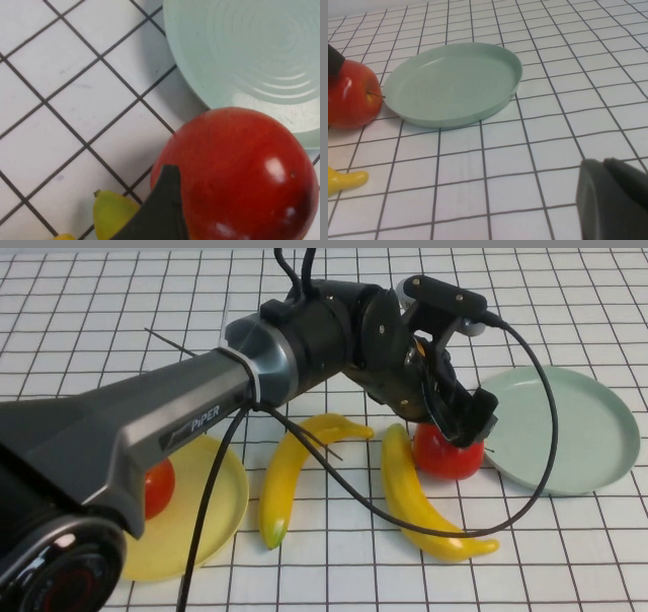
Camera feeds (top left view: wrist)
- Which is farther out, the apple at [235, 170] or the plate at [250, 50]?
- I think the plate.
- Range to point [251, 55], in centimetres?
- Estimated at 22.3 centimetres.
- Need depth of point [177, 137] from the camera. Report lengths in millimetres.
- Roughly 139 millimetres.
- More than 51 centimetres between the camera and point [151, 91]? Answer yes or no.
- No.
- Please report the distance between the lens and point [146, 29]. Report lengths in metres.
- I'd estimate 0.216 metres.
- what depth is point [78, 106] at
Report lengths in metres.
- 0.201 metres.
